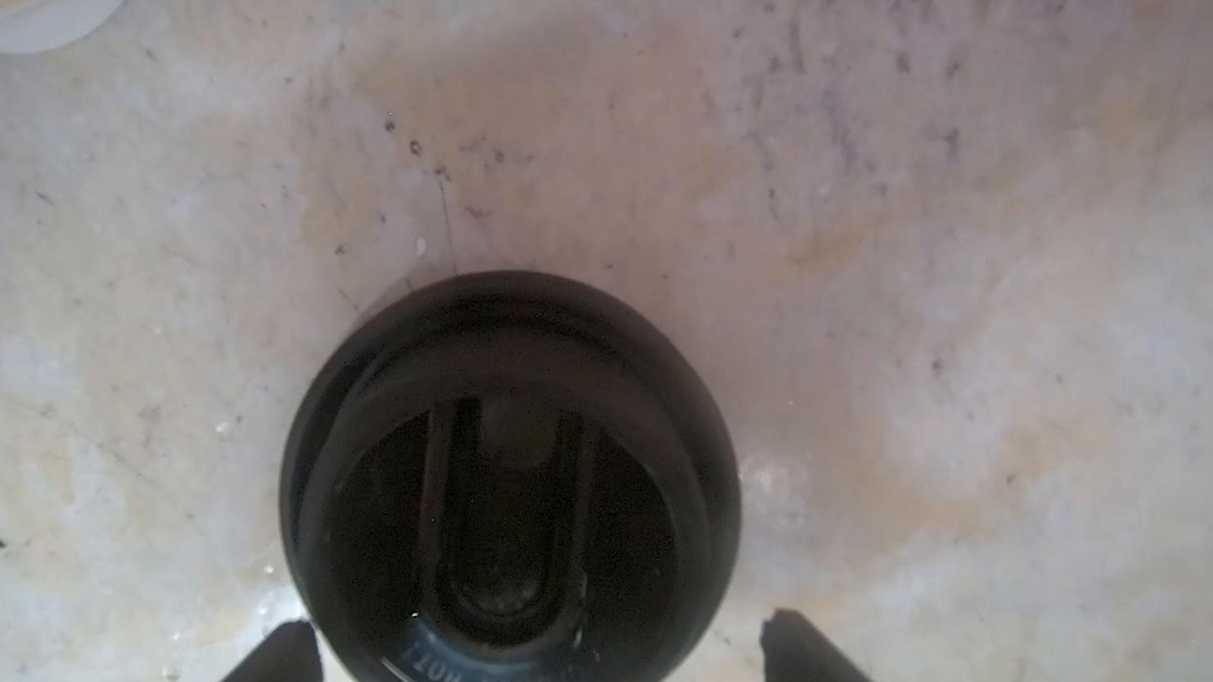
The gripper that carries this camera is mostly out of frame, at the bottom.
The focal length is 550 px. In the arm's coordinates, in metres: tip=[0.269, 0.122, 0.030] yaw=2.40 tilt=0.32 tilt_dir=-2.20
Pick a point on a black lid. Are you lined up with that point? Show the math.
Black lid: pixel (508, 507)
Spot straight below the gripper: (539, 635)
Gap right in the picture ≈ -0.006 m
Gap up in the picture ≈ 0.020 m
Picture right, in the arm's axes = (cos(yaw), sin(yaw)) = (cos(2.40), sin(2.40)) = (-0.737, 0.675)
Picture up, in the arm's axes = (-sin(yaw), cos(yaw)) = (-0.675, -0.737)
Move = gap right × picture right + gap up × picture up = -0.006 × (-0.737, 0.675) + 0.020 × (-0.675, -0.737) = (-0.009, -0.019) m
Goal = tip + move = (0.269, 0.122) + (-0.009, -0.019) = (0.260, 0.103) m
Distance to move = √((-0.009)² + (-0.019)²) = 0.021 m
Lined up (within 0.02 m)? 0.021 ≥ 0.02, so no
